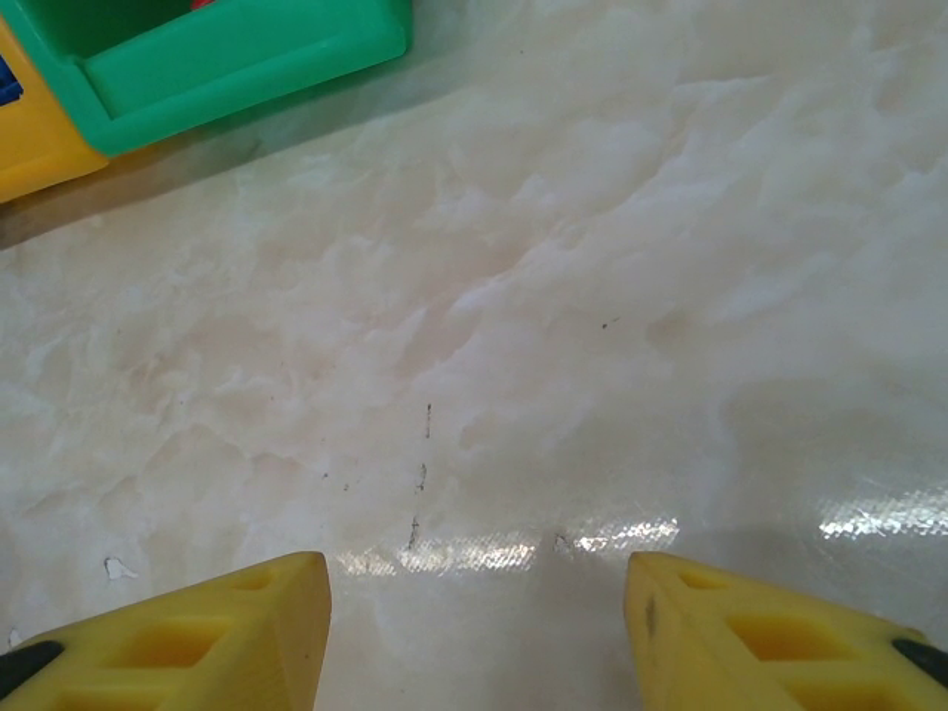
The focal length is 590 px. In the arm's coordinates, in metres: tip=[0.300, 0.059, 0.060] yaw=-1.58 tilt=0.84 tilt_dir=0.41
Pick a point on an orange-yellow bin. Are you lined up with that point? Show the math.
Orange-yellow bin: pixel (31, 148)
Where the gripper would land if lowered vertically: (564, 567)
Offset right in the picture ≈ -0.177 m
Offset up in the picture ≈ 0.142 m
Picture right, in the arm's axes = (cos(yaw), sin(yaw)) = (cos(-1.58), sin(-1.58)) = (-0.009, -1.000)
Picture up, in the arm's axes = (-sin(yaw), cos(yaw)) = (1.000, -0.009)
Move = offset right × picture right + offset up × picture up = -0.177 × (-0.009, -1.000) + 0.142 × (1.000, -0.009) = (0.144, 0.176) m
Target = tip + move = (0.300, 0.059) + (0.144, 0.176) = (0.444, 0.235) m
Distance to move = √(0.144² + 0.176²) = 0.227 m
Lined up (within 0.02 m)? 0.227 ≥ 0.02, so no
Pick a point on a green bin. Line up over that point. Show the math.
Green bin: pixel (237, 59)
Where the gripper would land if lowered vertically: (564, 567)
Offset right in the picture ≈ -0.081 m
Offset up in the picture ≈ 0.145 m
Picture right, in the arm's axes = (cos(yaw), sin(yaw)) = (cos(-1.58), sin(-1.58)) = (-0.009, -1.000)
Picture up, in the arm's axes = (-sin(yaw), cos(yaw)) = (1.000, -0.009)
Move = offset right × picture right + offset up × picture up = -0.081 × (-0.009, -1.000) + 0.145 × (1.000, -0.009) = (0.146, 0.080) m
Target = tip + move = (0.300, 0.059) + (0.146, 0.080) = (0.446, 0.139) m
Distance to move = √(0.146² + 0.080²) = 0.166 m
Lined up before the move (within 0.02 m)? 0.166 ≥ 0.02, so no
